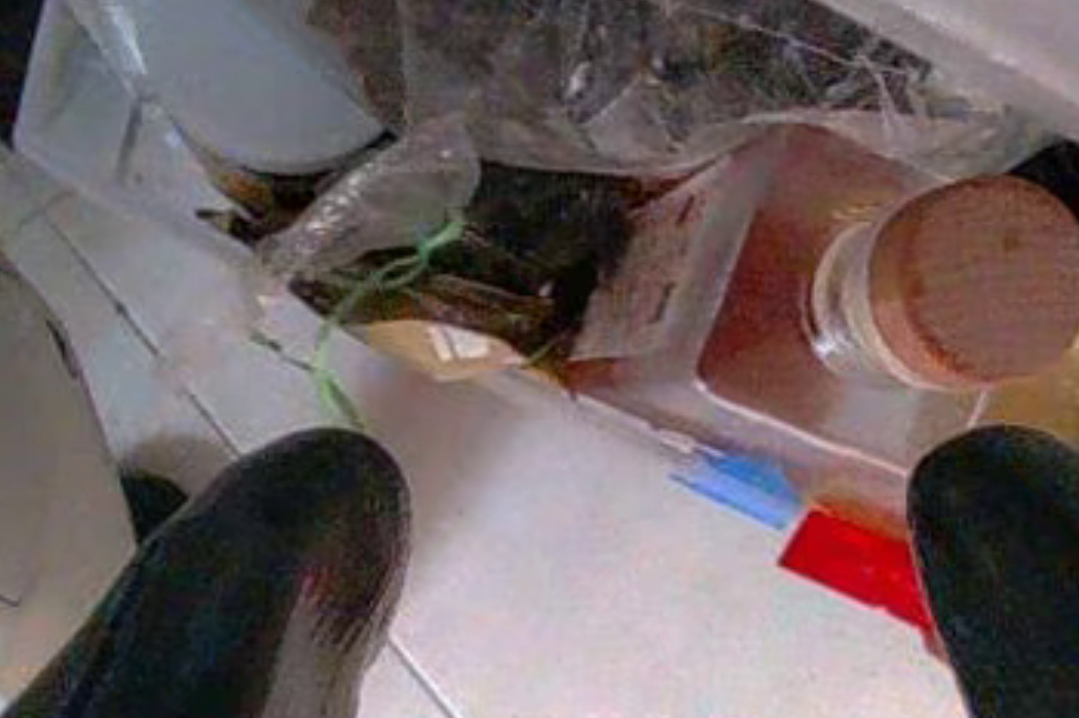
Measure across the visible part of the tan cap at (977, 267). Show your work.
Physical span: about 3.0 cm
Edge pixels: (958, 185), (1003, 378)
Span in the image = sqrt((1003 - 958)^2 + (378 - 185)^2) = 198 px
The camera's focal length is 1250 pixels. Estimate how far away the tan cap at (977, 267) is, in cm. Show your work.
Distance = focal length * physical span / span in the image = 1250 * 3.0 / 198 = 18.9 cm
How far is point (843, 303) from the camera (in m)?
0.212
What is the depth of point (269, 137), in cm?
35.6
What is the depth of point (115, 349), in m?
0.618
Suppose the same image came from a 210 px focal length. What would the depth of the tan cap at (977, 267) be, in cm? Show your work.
Distance = focal length * physical span / span in the image = 210 * 3.0 / 198 = 3.2 cm
